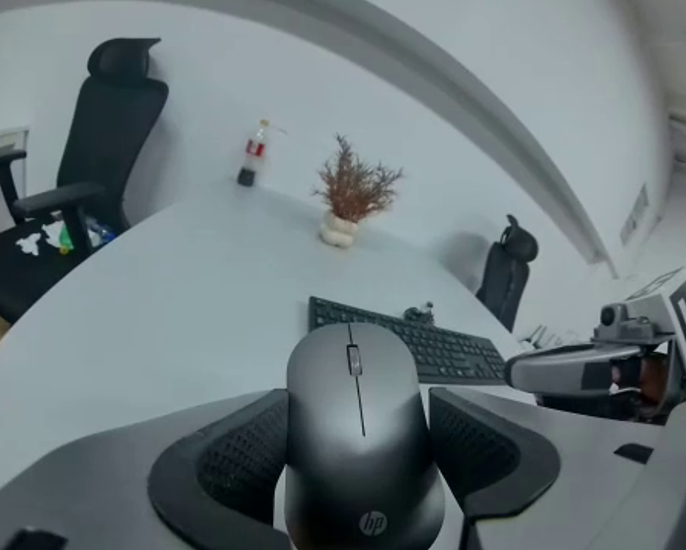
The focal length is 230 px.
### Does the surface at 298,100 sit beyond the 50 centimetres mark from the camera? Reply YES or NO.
YES.

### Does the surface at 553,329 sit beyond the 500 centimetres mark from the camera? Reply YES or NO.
NO.

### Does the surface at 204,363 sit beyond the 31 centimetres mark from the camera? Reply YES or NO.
NO.

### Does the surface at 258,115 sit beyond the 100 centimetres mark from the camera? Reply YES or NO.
NO.

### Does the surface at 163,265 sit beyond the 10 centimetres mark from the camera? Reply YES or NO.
YES.

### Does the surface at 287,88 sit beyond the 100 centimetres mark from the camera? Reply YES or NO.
NO.

